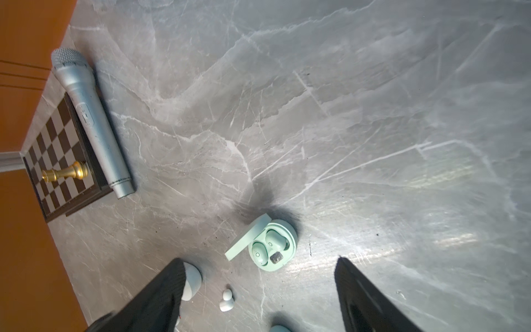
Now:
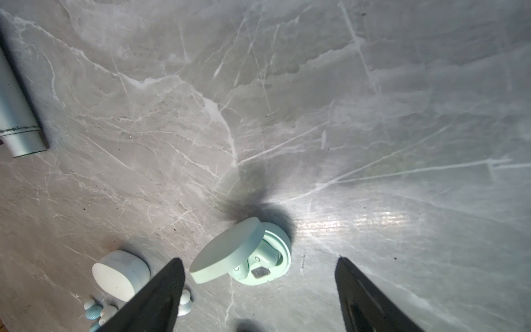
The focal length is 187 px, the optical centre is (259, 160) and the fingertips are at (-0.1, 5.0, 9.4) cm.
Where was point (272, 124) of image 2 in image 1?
[269, 148]
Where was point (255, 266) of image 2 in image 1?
[272, 253]
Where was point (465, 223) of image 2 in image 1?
[419, 196]
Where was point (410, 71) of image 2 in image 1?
[344, 99]
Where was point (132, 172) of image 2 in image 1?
[186, 198]
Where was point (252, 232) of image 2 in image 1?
[260, 219]
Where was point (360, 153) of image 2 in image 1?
[329, 157]
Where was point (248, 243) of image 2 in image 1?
[256, 226]
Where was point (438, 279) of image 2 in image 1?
[417, 247]
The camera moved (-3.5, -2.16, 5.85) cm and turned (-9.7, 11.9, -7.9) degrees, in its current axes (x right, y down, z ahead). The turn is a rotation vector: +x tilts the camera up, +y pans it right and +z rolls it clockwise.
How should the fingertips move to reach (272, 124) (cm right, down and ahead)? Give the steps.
Same point in image 1: (269, 148)
Lens distortion: small
Corrected for the turn = (269, 148) rotated by (9.7, -11.9, 7.9) degrees = (234, 114)
Shift in x = 234 − 272 = -38 px
Pixels from centre = 234 − 259 = -25 px
Depth = (focal length × move right − pixels from centre × move ahead) / shift = (187 × (-3.5) − (-25) × 5.85) / (-38) = (-654.5 − (-146.25)) / (-38) = -508.25 / (-38) = 13.4 cm
Right of the camera ≈ 1.0 cm
Down from the camera ≈ -2.4 cm
Offset = (right, down, depth) − fingertips = (1.0, -2.4, 13.4) − (-0.1, 5.0, 9.4) = (1.1, -7.4, 4.0) cm
Between the fingers? no
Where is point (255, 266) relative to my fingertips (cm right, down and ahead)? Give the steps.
Same point in image 1: (272, 253)
Lens distortion: small
Corrected for the turn = (272, 253) rotated by (9.7, -11.9, 7.9) degrees = (223, 215)
Shift in y = 215 − 266 = -51 px
Pixels from centre = 215 − 160 = 55 px
Depth = (focal length × move down − pixels from centre × move ahead) / shift = (187 × (-2.16) − 55 × 5.85) / (-51) = (-403.92 − 321.75) / (-51) = -725.67 / (-51) = 14.2 cm
Right of the camera ≈ -0.3 cm
Down from the camera ≈ 7.6 cm
Offset = (right, down, depth) − fingertips = (-0.3, 7.6, 14.2) − (-0.1, 5.0, 9.4) = (-0.2, 2.6, 4.8) cm
Between the fingers? no
